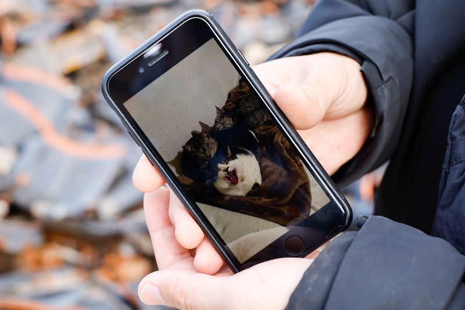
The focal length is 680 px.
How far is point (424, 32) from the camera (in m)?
0.41
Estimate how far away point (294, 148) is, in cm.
38.0
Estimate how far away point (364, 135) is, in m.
0.44
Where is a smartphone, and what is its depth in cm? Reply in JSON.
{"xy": [225, 145], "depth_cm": 38.0}
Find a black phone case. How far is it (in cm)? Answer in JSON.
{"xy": [262, 93], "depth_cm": 38.2}
